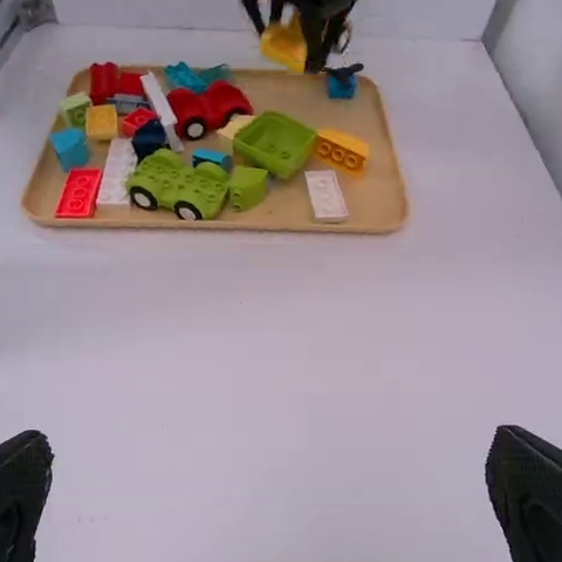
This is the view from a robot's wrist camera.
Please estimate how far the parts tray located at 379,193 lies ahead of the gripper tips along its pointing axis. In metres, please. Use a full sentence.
The parts tray located at 379,193 lies ahead of the gripper tips, along the gripper axis, by 0.404m.

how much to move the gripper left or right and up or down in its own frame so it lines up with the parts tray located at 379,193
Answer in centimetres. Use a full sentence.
To line the gripper up with the parts tray located at 379,193 in its own frame, it should move 11.3cm to the right and 4.9cm down.

